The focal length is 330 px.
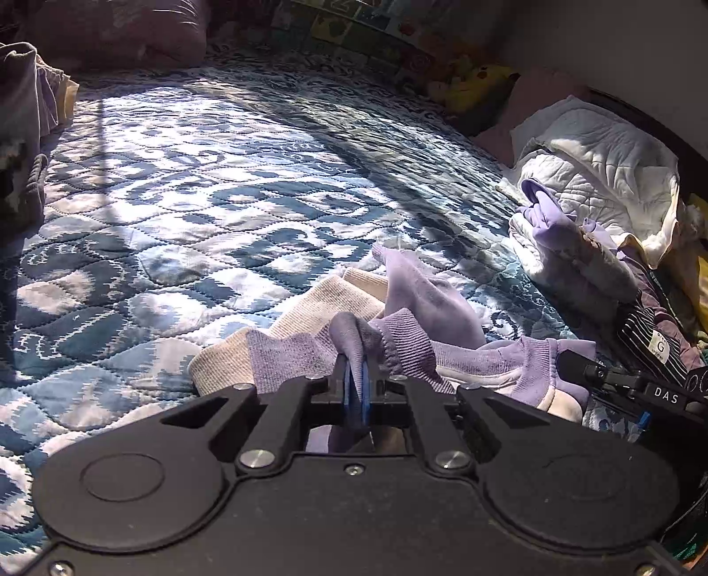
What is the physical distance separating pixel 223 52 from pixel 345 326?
139.8 centimetres

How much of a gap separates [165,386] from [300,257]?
167 millimetres

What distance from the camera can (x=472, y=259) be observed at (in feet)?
1.382

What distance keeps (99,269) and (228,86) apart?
2.285 ft

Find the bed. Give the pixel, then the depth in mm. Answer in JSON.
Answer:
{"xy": [221, 199], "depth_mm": 311}

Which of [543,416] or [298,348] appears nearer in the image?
[543,416]

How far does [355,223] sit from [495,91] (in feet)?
4.514

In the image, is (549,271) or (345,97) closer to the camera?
(549,271)

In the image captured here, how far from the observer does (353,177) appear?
1.519ft

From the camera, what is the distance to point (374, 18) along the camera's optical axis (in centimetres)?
113.9

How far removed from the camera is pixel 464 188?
0.656 meters

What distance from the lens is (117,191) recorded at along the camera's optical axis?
0.865 feet

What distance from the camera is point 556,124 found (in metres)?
0.800

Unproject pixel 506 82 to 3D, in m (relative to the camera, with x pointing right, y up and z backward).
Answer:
(0.704, 0.954, -1.218)

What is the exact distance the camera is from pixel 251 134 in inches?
18.47

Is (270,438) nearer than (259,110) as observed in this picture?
Yes

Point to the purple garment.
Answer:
(424, 301)

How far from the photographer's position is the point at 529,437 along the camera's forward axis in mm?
62

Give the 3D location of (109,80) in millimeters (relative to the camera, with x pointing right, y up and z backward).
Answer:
(-602, 502, -513)
